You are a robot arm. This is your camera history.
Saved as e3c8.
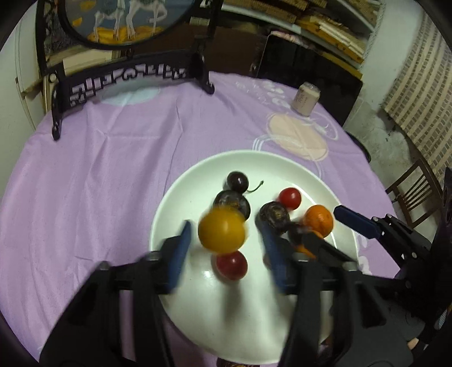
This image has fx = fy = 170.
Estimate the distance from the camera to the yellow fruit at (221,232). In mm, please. I'd estimate 97 millimeters.
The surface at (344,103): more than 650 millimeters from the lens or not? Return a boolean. True
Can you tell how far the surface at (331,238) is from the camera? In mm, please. The camera is 205 millimeters from the surface at (331,238).
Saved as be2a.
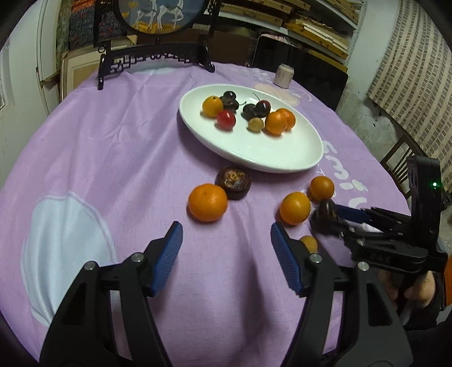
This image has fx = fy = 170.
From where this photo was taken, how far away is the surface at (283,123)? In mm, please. I'd estimate 275 millimeters.
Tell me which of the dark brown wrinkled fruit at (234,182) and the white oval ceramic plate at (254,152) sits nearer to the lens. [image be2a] The nearer one is the dark brown wrinkled fruit.
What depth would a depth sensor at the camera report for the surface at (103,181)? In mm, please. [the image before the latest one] 187 millimeters.
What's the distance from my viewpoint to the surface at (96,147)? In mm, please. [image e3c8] 209 millimeters, roughly.
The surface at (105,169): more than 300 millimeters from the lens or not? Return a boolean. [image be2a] False
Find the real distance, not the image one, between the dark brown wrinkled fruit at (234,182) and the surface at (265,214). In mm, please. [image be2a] About 51 millimeters.
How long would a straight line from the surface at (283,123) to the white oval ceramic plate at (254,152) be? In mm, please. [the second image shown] I get 85 millimeters.
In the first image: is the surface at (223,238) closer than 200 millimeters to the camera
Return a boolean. True
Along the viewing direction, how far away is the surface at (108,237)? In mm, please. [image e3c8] It's about 151 millimeters away.
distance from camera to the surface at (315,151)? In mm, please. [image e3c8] 338 millimeters from the camera.
